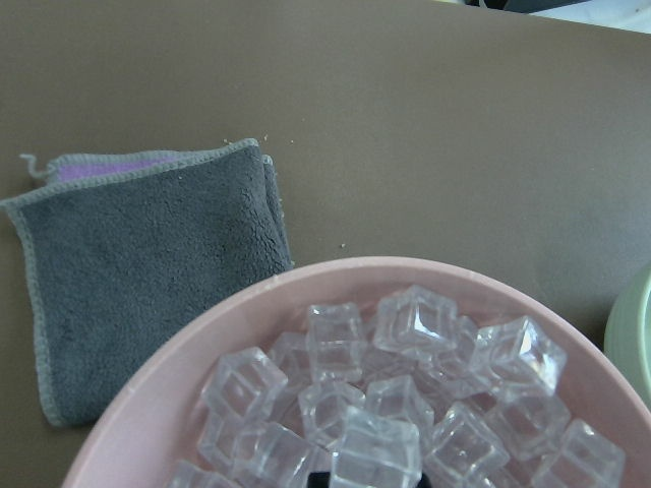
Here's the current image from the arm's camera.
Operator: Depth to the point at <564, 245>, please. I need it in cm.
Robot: Roughly 31.2 centimeters.
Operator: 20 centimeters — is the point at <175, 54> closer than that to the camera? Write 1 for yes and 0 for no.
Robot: 0
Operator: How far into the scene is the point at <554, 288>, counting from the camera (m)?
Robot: Estimated at 0.301 meters.
